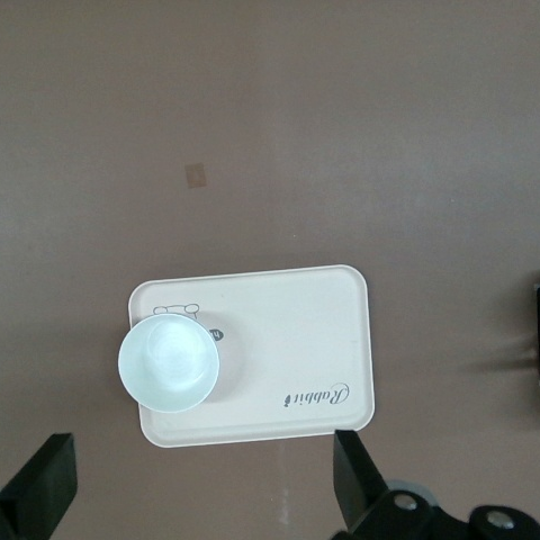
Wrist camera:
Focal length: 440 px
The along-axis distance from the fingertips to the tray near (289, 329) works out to 0.402 metres.
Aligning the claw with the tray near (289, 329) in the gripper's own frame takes 0.082 metres right and 0.043 metres down.
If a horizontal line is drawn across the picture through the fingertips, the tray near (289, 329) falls above it.
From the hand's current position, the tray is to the right.
